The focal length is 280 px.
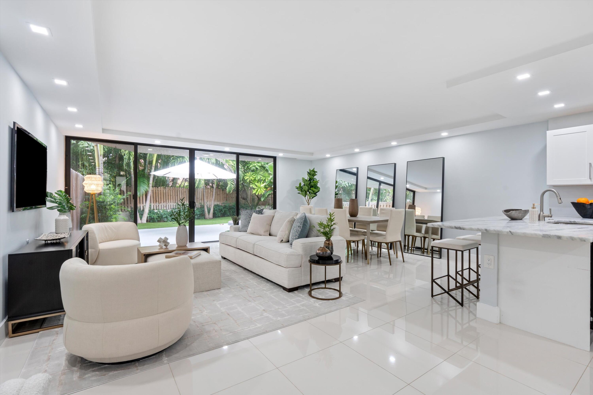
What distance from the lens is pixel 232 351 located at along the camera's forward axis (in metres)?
2.16

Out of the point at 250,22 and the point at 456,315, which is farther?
the point at 456,315

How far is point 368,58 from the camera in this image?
2717mm

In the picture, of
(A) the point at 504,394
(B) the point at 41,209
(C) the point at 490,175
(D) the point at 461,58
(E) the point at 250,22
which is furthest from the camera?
(C) the point at 490,175

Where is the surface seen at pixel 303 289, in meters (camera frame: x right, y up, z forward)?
(0.09, -1.19, 3.61)

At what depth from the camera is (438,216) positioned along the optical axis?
579 cm

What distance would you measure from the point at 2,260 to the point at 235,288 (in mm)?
2207

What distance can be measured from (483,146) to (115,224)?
6.79m

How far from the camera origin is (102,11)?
2.04 meters

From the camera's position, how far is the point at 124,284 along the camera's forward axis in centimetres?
182

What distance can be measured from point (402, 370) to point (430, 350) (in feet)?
1.31

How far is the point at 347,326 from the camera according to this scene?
102 inches

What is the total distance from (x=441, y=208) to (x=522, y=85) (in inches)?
123

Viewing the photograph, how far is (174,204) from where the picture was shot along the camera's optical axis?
6973 mm

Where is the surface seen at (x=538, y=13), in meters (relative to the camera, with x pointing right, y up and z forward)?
(1.75, 1.33, 2.03)

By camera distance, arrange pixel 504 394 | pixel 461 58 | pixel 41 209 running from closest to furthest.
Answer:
pixel 504 394 → pixel 461 58 → pixel 41 209

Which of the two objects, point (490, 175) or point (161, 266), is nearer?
point (161, 266)

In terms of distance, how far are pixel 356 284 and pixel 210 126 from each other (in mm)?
3840

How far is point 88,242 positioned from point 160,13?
10.8 ft

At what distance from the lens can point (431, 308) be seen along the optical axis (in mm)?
3057

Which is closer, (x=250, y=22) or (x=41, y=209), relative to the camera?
(x=250, y=22)

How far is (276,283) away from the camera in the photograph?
3674mm

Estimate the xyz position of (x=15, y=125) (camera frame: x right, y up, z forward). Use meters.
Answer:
(-2.64, 0.68, 2.64)
